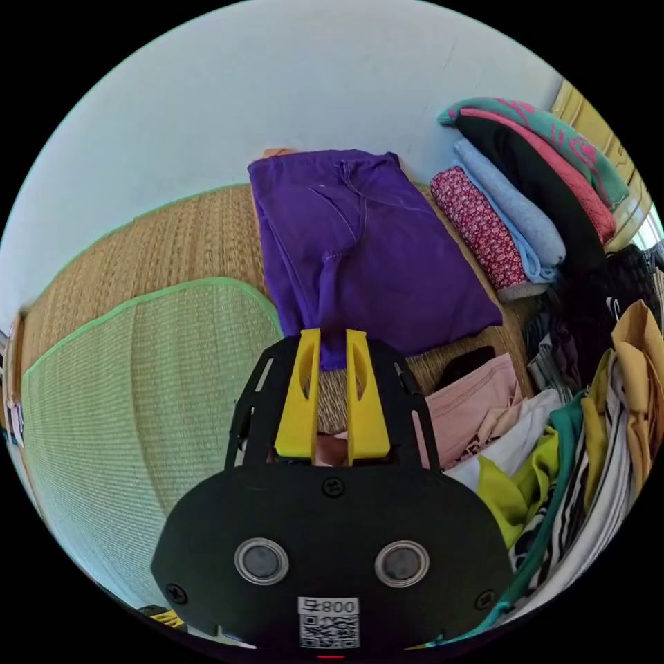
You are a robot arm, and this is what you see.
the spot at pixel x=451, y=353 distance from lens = 26 centimetres
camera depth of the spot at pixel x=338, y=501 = 4 centimetres
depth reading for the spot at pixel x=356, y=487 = 4 centimetres
